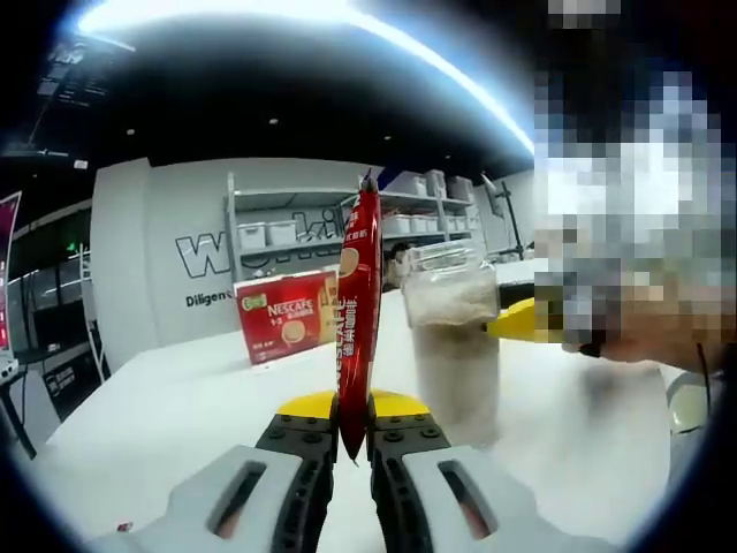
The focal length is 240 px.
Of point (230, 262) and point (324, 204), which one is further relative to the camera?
point (324, 204)

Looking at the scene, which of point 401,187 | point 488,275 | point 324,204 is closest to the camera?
point 488,275

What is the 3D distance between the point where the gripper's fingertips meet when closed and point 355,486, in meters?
0.111

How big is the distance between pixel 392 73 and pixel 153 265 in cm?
309.7

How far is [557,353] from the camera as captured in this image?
0.783 feet

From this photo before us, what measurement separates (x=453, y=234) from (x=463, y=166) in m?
1.626

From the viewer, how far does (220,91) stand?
4.527 feet

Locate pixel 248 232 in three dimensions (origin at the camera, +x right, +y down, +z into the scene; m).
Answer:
(-1.008, -0.418, 2.016)

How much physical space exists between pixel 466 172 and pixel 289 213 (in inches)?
150.76

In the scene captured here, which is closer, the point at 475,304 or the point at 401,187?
the point at 475,304

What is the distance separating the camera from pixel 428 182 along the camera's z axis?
370.9 cm

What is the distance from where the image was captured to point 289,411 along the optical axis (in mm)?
82

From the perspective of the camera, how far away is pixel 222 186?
2.353 metres

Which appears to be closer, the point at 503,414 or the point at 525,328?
the point at 525,328

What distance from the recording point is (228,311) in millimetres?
2351

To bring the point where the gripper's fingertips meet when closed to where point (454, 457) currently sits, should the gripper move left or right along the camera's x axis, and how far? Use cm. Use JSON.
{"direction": "right", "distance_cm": 2.9}

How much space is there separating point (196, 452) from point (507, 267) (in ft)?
5.416

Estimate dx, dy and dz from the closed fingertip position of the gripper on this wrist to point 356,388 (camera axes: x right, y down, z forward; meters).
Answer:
(0.001, -0.006, -0.035)

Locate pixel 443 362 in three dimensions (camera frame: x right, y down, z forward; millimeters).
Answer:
(65, 64, 170)

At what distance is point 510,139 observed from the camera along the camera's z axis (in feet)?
10.306

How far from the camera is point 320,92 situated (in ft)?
6.092

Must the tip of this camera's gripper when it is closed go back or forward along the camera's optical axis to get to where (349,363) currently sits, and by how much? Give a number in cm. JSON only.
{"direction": "back", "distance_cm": 3.4}

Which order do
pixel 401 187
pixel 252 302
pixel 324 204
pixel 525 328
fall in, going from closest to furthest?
1. pixel 525 328
2. pixel 252 302
3. pixel 324 204
4. pixel 401 187

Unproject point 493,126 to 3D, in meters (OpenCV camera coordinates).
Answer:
(2.052, -2.318, 2.731)

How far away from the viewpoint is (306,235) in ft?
9.713

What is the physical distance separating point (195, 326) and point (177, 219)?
3.870ft

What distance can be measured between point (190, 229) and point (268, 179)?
1145 millimetres
